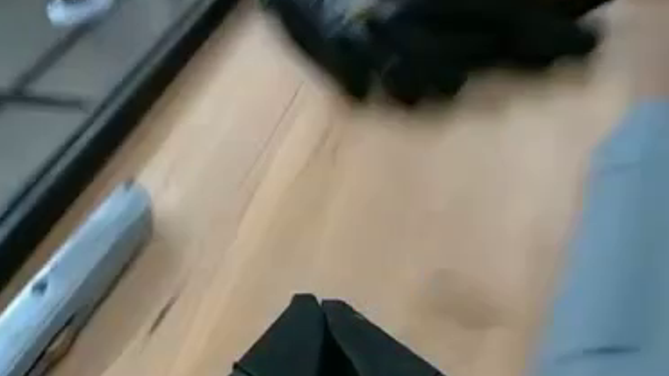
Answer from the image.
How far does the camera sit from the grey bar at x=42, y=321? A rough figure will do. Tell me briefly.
Along the camera's viewing axis, the grey bar at x=42, y=321 is 9 inches out.

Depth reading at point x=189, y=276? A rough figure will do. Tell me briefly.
Point x=189, y=276 appears at a camera distance of 10 inches.

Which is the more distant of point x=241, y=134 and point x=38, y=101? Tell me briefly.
Of the two, point x=241, y=134 and point x=38, y=101, the farther is point x=38, y=101.

